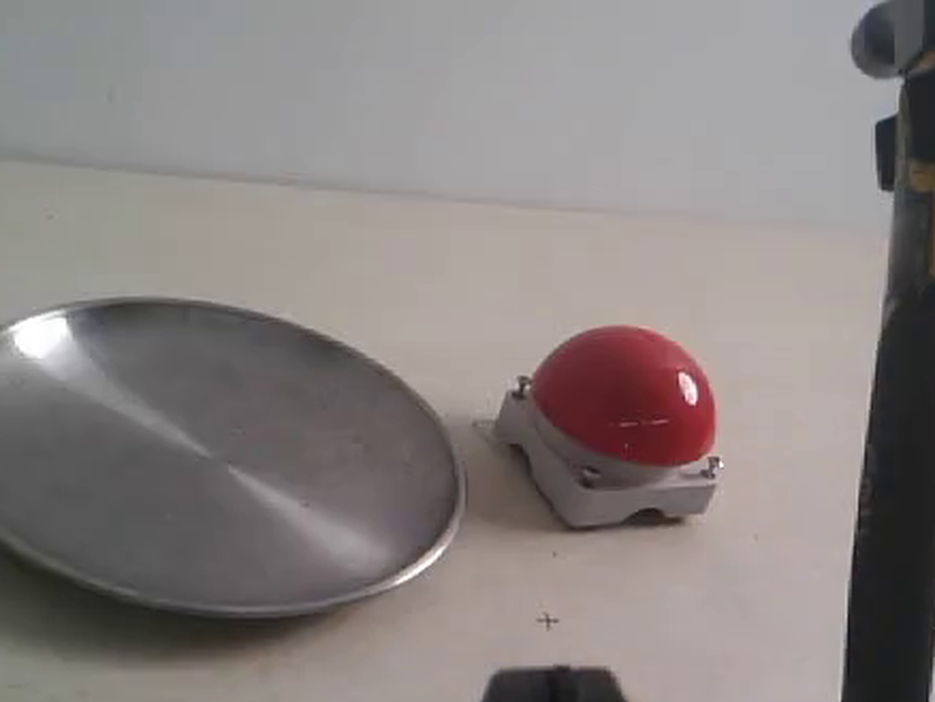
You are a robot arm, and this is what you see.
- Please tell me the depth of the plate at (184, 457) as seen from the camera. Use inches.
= 16.7
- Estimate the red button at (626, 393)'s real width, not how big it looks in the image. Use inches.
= 3.2
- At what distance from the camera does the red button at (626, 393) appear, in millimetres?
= 466
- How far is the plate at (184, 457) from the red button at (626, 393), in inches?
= 7.4
